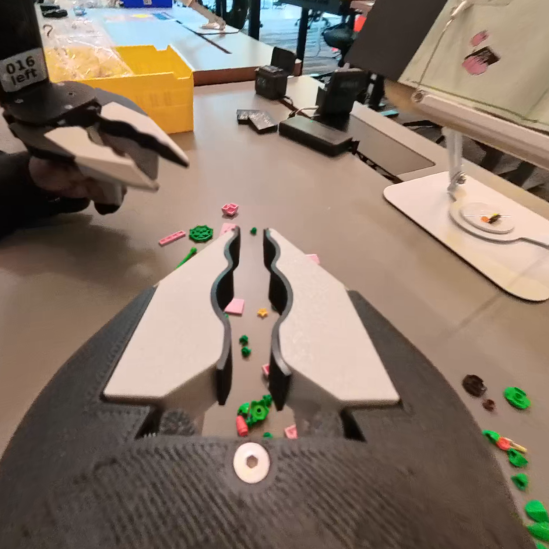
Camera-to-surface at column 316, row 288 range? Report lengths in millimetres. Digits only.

97

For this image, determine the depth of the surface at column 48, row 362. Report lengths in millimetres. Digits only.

237

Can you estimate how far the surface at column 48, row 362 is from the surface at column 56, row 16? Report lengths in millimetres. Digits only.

1668

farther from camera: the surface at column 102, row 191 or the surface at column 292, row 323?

surface at column 102, row 191

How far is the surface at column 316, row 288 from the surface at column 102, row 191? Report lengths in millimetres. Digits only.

278

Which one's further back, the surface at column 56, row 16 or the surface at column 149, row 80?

surface at column 56, row 16

